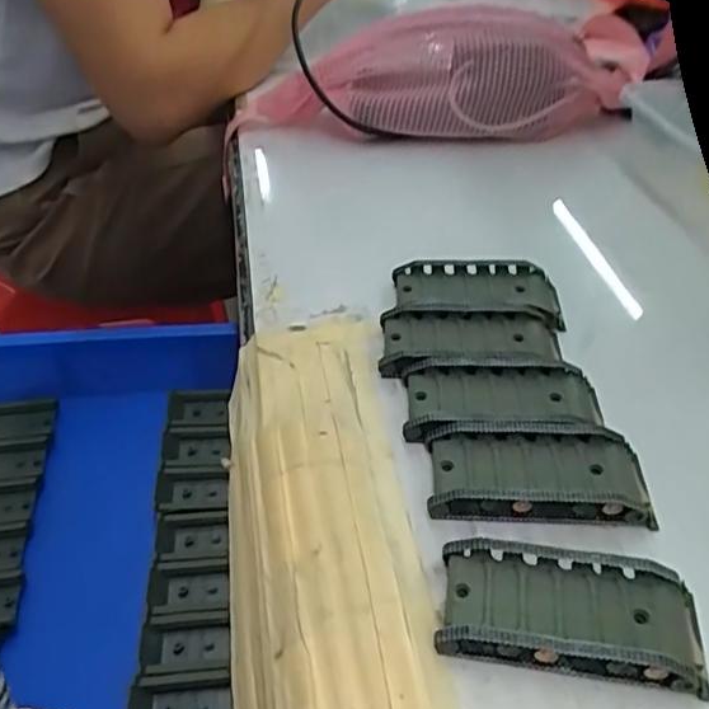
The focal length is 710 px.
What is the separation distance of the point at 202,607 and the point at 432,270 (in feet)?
0.997

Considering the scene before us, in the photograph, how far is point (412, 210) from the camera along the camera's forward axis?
1.872 feet

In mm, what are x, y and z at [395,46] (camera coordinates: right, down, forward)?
(32, -236, 545)

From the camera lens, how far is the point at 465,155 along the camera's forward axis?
1.866 feet

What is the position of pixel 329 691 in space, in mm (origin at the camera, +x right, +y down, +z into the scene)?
(-9, 118, 250)

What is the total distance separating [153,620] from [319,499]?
0.886ft

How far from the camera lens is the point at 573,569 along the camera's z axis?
279mm

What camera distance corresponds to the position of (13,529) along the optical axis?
57.0 cm

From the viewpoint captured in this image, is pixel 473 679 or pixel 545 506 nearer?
pixel 473 679

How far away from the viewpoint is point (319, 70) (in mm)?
565

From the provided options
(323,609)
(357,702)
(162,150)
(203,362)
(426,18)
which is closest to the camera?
(357,702)

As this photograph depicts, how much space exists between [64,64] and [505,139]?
42.3cm

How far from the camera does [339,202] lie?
566 millimetres

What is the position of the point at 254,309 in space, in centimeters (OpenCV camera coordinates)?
(-6.0, -2.7, 42.5)

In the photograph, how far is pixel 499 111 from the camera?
55.8 cm

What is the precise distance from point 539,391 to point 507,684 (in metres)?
0.142

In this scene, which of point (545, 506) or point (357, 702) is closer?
point (357, 702)

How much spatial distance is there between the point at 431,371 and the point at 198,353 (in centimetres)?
36.0

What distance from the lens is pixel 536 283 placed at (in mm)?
422

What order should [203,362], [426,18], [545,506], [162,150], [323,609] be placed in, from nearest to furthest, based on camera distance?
[323,609]
[545,506]
[426,18]
[203,362]
[162,150]

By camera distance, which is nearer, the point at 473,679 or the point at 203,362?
the point at 473,679

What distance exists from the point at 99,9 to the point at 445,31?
0.257m

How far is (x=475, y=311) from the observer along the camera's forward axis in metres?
0.393
